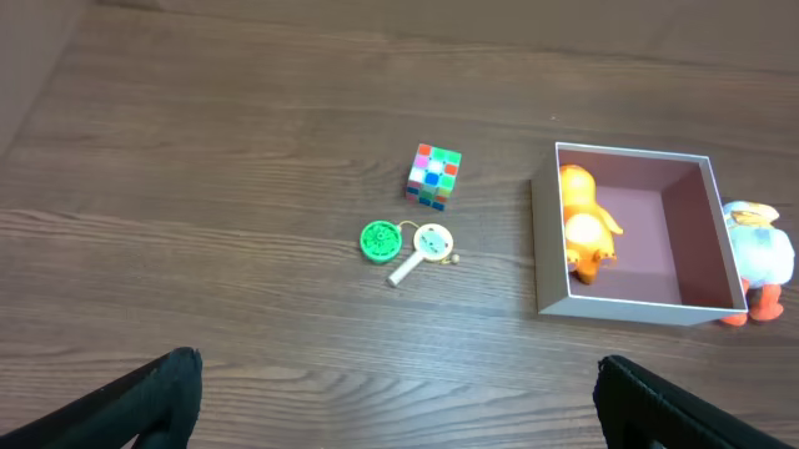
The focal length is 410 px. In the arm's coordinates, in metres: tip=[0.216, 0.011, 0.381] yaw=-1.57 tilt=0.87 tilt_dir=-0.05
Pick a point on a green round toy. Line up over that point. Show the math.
Green round toy: at (381, 236)
Where the gripper would land: (377, 394)
Error right in the picture ≈ 0.000 m
Error up in the picture ≈ 0.183 m
Picture right, in the arm's axes = (cos(yaw), sin(yaw)) = (cos(-1.57), sin(-1.57)) = (0.001, -1.000)
Picture up, in the arm's axes = (-sin(yaw), cos(yaw)) = (1.000, 0.001)
Move = error right × picture right + error up × picture up = 0.000 × (0.001, -1.000) + 0.183 × (1.000, 0.001) = (0.183, 0.000) m
Goal = tip + move = (0.216, 0.011) + (0.183, 0.000) = (0.399, 0.011) m
Distance to move = √(0.183² + 0.000²) = 0.183 m
Lined up to begin with (within 0.02 m)? 0.183 ≥ 0.02, so no
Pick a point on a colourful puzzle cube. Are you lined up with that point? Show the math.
Colourful puzzle cube: at (437, 162)
Where the gripper would land: (377, 394)
Error right in the picture ≈ 0.067 m
Error up in the picture ≈ 0.270 m
Picture right, in the arm's axes = (cos(yaw), sin(yaw)) = (cos(-1.57), sin(-1.57)) = (0.001, -1.000)
Picture up, in the arm's axes = (-sin(yaw), cos(yaw)) = (1.000, 0.001)
Move = error right × picture right + error up × picture up = 0.067 × (0.001, -1.000) + 0.270 × (1.000, 0.001) = (0.270, -0.067) m
Goal = tip + move = (0.216, 0.011) + (0.270, -0.067) = (0.486, -0.056) m
Distance to move = √(0.270² + (-0.067)²) = 0.278 m
Lined up (within 0.02 m)? 0.278 ≥ 0.02, so no
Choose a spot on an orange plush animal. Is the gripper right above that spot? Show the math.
Orange plush animal: at (589, 223)
Where the gripper would land: (377, 394)
Error right in the picture ≈ 0.242 m
Error up in the picture ≈ 0.185 m
Picture right, in the arm's axes = (cos(yaw), sin(yaw)) = (cos(-1.57), sin(-1.57)) = (0.001, -1.000)
Picture up, in the arm's axes = (-sin(yaw), cos(yaw)) = (1.000, 0.001)
Move = error right × picture right + error up × picture up = 0.242 × (0.001, -1.000) + 0.185 × (1.000, 0.001) = (0.185, -0.242) m
Goal = tip + move = (0.216, 0.011) + (0.185, -0.242) = (0.401, -0.231) m
Distance to move = √(0.185² + (-0.242)²) = 0.305 m
Lined up (within 0.02 m)? 0.305 ≥ 0.02, so no
